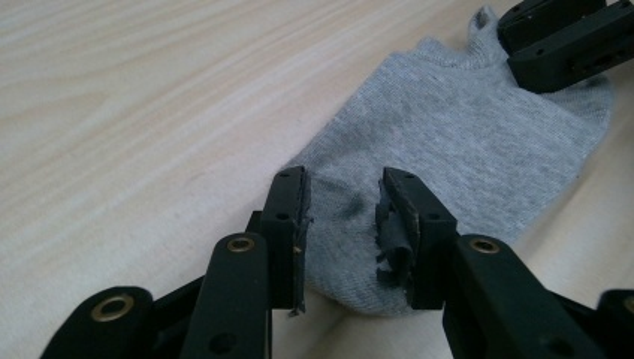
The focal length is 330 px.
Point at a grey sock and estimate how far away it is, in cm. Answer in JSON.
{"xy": [441, 120], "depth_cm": 13.2}
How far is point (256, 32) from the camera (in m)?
0.166
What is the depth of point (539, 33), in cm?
14.8
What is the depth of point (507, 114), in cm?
13.3
